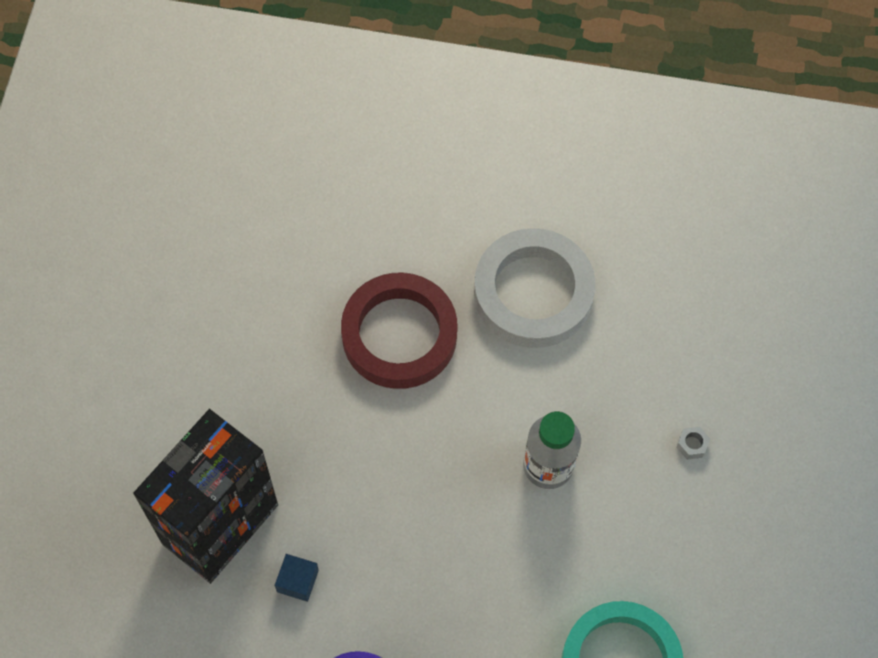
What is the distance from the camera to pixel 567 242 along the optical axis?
59.01 inches

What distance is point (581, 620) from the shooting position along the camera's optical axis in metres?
1.356

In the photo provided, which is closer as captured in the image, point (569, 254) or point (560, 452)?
point (560, 452)

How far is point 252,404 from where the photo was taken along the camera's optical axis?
1.456 m

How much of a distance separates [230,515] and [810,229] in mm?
634

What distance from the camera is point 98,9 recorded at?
5.329 ft

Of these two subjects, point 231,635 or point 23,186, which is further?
point 23,186

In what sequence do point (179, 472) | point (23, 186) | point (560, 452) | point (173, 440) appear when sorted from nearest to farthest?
point (179, 472), point (560, 452), point (173, 440), point (23, 186)

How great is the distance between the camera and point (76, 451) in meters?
1.436

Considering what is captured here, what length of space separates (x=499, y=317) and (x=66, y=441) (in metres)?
0.415

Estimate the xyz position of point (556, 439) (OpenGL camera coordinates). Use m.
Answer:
(0.100, -0.094, -1.340)

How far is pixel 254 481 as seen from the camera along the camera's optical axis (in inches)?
51.53

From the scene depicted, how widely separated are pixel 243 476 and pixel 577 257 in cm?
40.8

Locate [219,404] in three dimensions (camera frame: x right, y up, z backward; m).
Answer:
(-0.203, -0.070, -1.456)

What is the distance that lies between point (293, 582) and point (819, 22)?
58.18 inches

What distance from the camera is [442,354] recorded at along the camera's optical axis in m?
1.452

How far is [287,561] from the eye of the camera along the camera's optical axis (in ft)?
4.501
